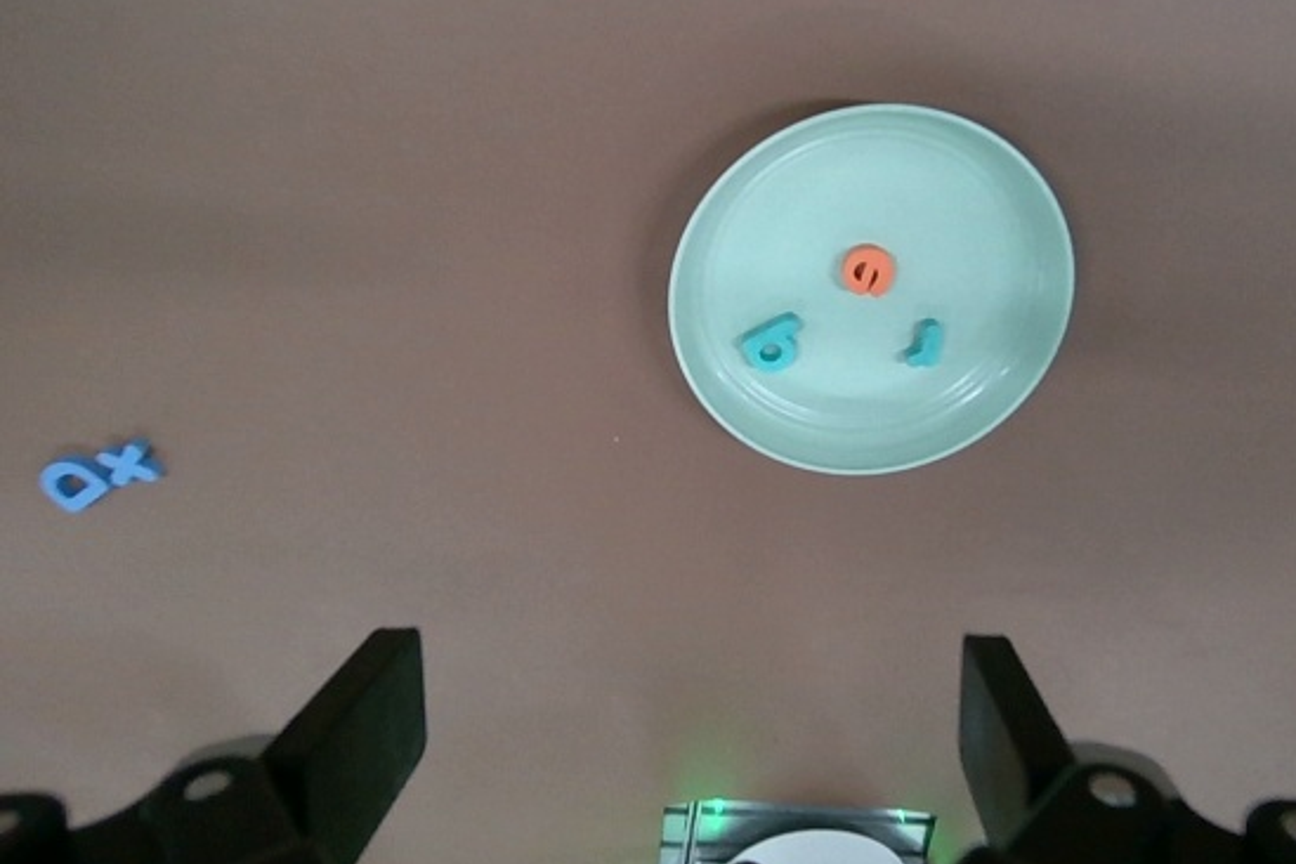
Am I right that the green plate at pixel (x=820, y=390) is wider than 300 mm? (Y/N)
N
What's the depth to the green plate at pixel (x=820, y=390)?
19.3 in
